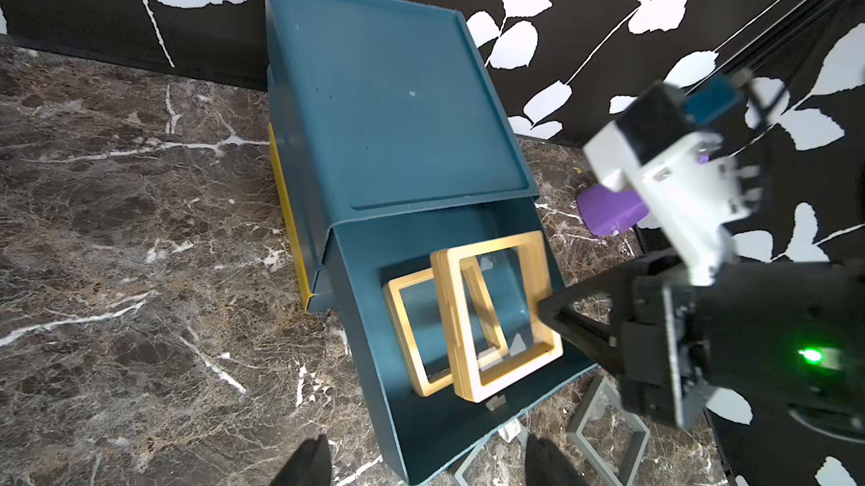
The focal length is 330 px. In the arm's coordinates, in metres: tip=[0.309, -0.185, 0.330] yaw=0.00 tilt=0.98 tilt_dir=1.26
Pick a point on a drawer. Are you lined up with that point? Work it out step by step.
Drawer: pixel (393, 106)
Going straight down, the gripper lands at: (313, 439)
Gap right in the picture ≈ 0.003 m
Gap up in the picture ≈ 0.221 m
Picture right, in the arm's axes = (cos(yaw), sin(yaw)) = (cos(0.00), sin(0.00)) = (1.000, 0.000)
Picture up, in the arm's axes = (-sin(yaw), cos(yaw)) = (0.000, 1.000)
Move = gap right × picture right + gap up × picture up = 0.003 × (1.000, 0.000) + 0.221 × (0.000, 1.000) = (0.003, 0.221) m
New position = tip + move = (0.309, -0.185) + (0.003, 0.221) = (0.312, 0.036) m
Length of the move = √(0.003² + 0.221²) = 0.221 m
Lined up (within 0.02 m)? 0.221 ≥ 0.02, so no
